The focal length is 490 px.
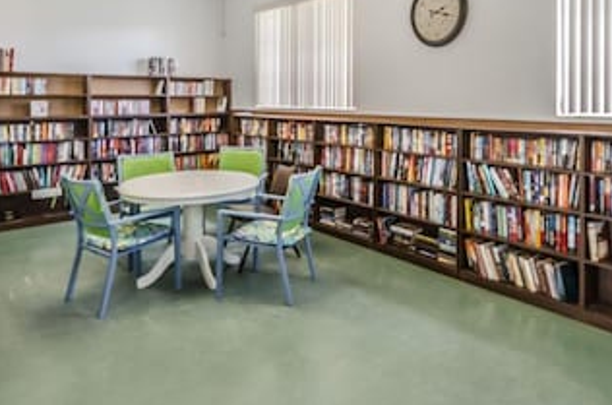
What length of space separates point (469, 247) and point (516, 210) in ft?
1.62

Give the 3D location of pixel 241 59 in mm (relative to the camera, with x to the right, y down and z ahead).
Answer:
(-830, -1959, 6571)

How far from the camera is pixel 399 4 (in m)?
4.30

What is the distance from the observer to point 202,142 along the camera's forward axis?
665cm

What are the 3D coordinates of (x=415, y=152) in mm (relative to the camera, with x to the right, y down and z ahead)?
(938, -436, 4008)

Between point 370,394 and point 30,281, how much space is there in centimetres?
284

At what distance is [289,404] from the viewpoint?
2.37 meters

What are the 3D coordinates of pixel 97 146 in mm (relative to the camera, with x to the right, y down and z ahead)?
(-2332, -694, 5949)

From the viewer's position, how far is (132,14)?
620cm

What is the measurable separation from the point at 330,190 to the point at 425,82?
57.1 inches

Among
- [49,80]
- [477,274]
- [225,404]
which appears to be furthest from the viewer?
[49,80]

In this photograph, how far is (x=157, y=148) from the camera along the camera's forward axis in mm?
6355

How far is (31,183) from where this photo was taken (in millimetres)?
5644

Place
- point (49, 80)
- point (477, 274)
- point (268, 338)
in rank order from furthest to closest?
point (49, 80)
point (477, 274)
point (268, 338)

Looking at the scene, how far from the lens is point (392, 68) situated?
176 inches

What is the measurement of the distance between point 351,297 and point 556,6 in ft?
8.16

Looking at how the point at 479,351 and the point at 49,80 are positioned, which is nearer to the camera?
the point at 479,351

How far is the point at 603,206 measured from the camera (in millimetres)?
2879

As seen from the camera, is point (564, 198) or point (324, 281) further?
point (324, 281)

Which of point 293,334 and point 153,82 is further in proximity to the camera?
point 153,82

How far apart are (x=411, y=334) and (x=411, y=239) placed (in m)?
1.32

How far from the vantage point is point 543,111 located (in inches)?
131

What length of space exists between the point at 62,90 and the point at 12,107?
1.67ft
